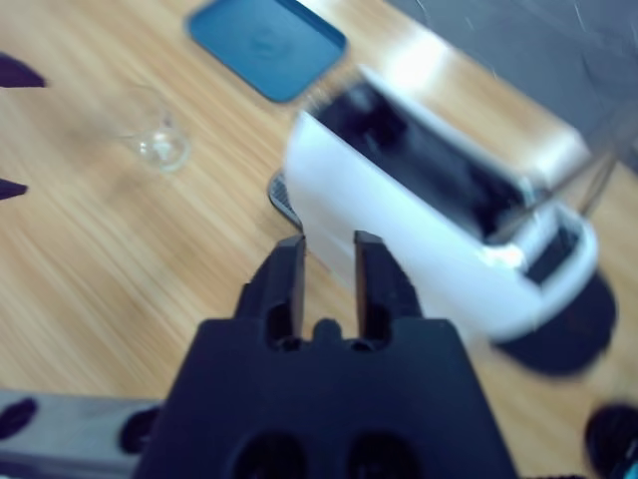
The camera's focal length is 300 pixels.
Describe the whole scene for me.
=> A dark two-fingered gripper reaches in from the bottom over a light wood-grain table. Ahead of it is a blurry white and black appliance-like object, with a blue tray behind it and a clear glass off to the left. A grey surface shows in the top right corner.
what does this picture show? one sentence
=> A wrist-camera view of a black gripper over a wooden tabletop holding a white and black machine-like object, a blue tray and a clear glass.
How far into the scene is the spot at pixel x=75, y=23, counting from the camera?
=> Maybe 46.8 centimeters.
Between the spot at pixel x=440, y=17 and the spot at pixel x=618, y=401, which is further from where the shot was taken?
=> The spot at pixel x=440, y=17 is the farther one.
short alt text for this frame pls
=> Gripper above a cluttered wooden table
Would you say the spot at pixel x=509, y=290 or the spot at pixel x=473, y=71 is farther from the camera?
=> The spot at pixel x=473, y=71 is more distant.
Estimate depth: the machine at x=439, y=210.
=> About 17.3 centimeters.
